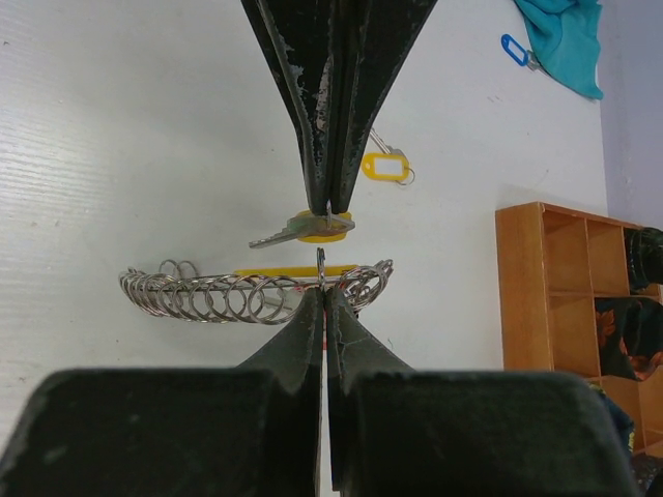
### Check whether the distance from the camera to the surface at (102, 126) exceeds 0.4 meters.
no

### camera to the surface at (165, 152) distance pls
0.252 meters

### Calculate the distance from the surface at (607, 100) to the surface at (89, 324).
0.700 meters

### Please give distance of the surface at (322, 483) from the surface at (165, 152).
0.219 meters

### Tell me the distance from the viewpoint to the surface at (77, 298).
0.219 meters

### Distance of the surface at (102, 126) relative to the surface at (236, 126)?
0.083 meters

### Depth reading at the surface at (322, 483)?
0.099 meters

